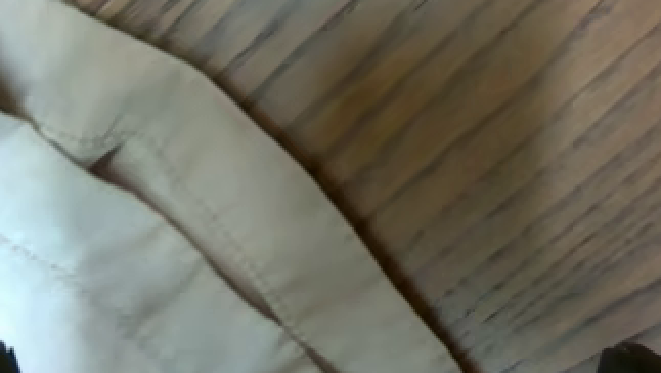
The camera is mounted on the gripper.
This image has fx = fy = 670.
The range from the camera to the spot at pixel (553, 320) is 16.5 cm.
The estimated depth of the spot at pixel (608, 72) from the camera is 15.2 cm.
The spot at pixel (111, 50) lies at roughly 15.4 cm from the camera.
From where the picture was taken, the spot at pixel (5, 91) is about 15.7 cm away.
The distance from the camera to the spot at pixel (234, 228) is 16.3 cm.
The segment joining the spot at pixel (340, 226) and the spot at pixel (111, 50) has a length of 6.9 cm.
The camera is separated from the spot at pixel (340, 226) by 16.2 cm.
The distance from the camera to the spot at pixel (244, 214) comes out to 16.2 cm.
